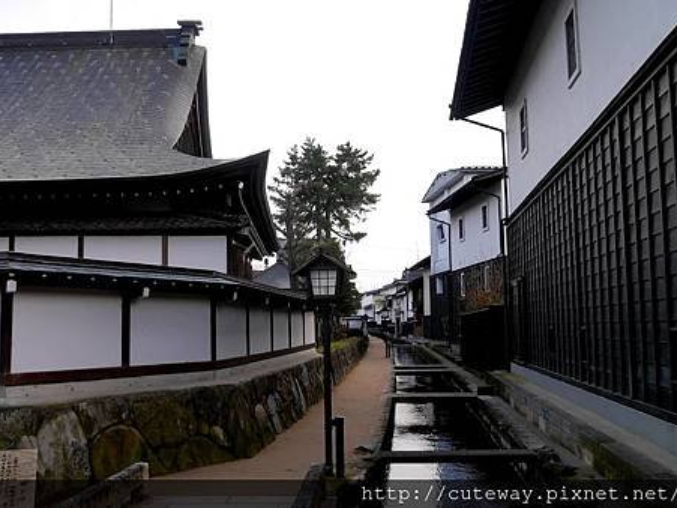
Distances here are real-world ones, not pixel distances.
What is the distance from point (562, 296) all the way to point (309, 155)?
37493 millimetres

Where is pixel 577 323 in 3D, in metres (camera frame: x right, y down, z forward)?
(4.07, 1.19, 11.13)

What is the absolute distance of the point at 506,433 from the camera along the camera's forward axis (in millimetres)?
11831

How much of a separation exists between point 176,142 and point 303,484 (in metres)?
10.2

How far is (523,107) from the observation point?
1607 cm

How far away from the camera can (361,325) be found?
5137cm

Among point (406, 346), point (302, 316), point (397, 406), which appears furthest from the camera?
point (406, 346)

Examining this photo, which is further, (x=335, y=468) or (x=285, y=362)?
(x=285, y=362)

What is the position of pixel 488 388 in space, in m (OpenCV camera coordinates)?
(3.83, 3.44, 16.54)

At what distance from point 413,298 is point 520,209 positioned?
40062 millimetres

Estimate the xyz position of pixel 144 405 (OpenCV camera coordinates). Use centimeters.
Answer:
(-298, 232, 963)

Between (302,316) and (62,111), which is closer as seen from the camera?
(62,111)

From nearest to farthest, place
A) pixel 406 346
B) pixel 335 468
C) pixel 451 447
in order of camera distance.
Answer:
pixel 335 468, pixel 451 447, pixel 406 346

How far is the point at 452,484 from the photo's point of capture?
10.3 meters

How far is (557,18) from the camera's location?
12.1 meters

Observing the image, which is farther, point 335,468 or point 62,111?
point 62,111

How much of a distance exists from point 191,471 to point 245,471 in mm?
824

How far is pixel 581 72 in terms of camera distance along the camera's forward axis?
10645mm

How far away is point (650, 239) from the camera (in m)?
7.35

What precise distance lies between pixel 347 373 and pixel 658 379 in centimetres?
1879

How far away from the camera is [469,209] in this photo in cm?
3172

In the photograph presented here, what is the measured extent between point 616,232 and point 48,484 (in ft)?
26.9

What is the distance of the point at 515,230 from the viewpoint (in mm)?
17466
